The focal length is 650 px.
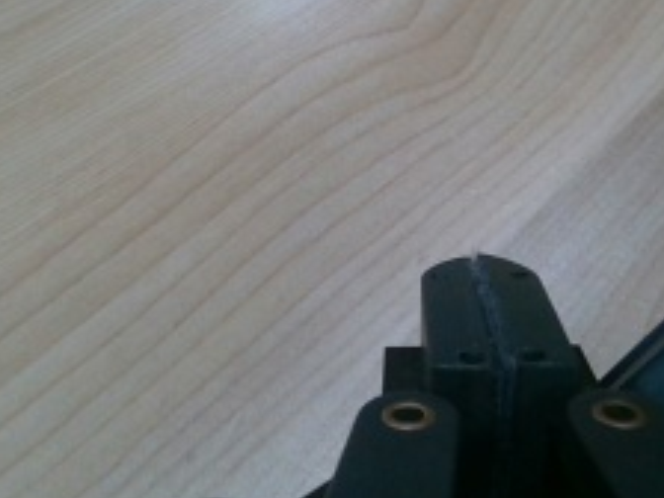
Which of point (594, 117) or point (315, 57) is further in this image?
point (315, 57)

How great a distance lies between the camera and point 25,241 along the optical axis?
0.179 meters

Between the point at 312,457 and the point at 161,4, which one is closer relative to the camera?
the point at 312,457

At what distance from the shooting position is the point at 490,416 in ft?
0.263

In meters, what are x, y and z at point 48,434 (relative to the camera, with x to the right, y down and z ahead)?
(-0.063, 0.042, 0.152)

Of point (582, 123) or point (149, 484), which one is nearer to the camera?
point (149, 484)

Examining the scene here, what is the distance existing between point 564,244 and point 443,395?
9.1cm

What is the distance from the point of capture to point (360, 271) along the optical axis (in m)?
0.161

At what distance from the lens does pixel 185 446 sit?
146mm

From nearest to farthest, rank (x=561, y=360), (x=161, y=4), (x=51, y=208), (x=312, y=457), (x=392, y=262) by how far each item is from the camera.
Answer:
1. (x=561, y=360)
2. (x=312, y=457)
3. (x=392, y=262)
4. (x=51, y=208)
5. (x=161, y=4)

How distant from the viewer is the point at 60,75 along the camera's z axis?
207 mm

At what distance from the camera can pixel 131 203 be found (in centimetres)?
18.1

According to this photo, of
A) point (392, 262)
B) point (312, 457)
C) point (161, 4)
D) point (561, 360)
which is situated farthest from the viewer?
point (161, 4)

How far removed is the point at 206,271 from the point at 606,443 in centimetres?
12.0

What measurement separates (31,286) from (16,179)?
0.116 feet

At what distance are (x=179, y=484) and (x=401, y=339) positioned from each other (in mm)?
59

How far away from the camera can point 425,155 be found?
0.176 m

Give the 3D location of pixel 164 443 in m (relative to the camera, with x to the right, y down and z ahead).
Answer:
(-0.037, 0.044, 0.147)

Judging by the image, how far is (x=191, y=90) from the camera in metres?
0.198

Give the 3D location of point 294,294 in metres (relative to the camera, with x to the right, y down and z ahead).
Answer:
(-0.009, 0.011, 0.161)

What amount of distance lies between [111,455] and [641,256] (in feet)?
0.439

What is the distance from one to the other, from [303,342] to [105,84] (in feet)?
0.346

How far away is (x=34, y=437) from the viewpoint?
0.499ft
